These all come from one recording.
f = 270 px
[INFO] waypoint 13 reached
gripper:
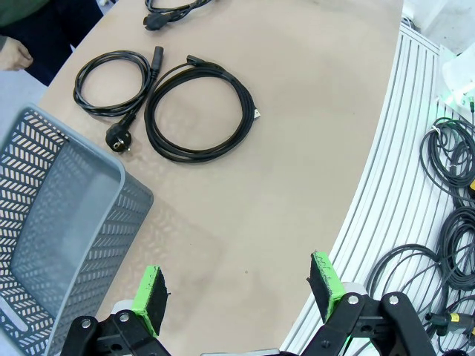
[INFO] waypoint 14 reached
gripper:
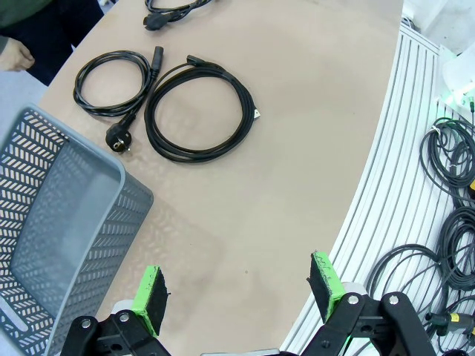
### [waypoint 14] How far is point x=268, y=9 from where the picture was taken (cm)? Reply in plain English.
Along the camera's viewing axis, point x=268, y=9 is 44.1 cm out.

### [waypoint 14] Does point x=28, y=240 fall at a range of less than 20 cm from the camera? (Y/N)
N

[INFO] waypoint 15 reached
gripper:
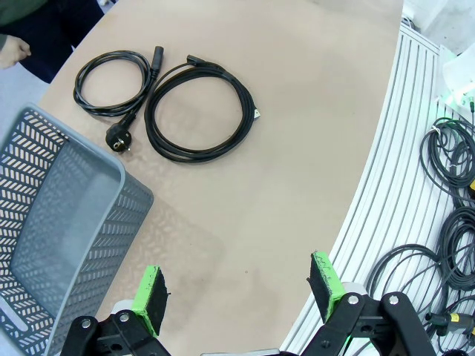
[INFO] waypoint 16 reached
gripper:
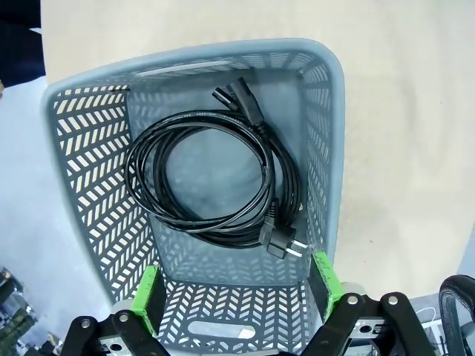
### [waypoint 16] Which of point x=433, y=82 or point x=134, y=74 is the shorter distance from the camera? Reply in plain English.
Looking at point x=433, y=82 and point x=134, y=74, the camera sits closer to point x=134, y=74.

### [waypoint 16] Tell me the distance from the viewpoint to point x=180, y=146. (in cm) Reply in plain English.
The picture puts point x=180, y=146 at a depth of 29.4 cm.

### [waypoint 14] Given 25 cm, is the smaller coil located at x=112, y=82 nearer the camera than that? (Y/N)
N

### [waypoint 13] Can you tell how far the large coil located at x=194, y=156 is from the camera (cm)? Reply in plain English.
The scene depth at the large coil located at x=194, y=156 is 37.7 cm.

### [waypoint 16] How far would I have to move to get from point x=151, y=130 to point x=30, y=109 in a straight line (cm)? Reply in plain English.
In the real scene, point x=151, y=130 and point x=30, y=109 are separated by 161.0 cm, point to point.

